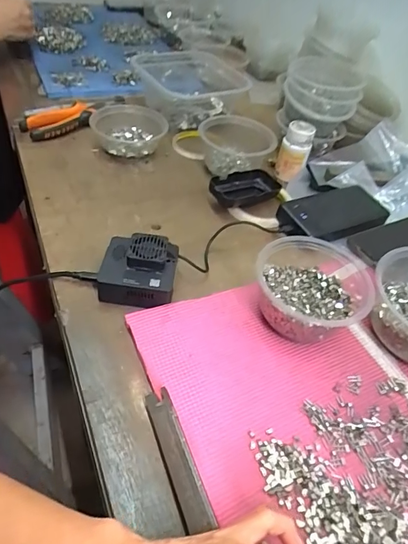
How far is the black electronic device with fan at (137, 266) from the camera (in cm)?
44.0
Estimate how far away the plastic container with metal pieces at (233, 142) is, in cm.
63.2
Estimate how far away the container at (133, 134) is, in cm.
64.0
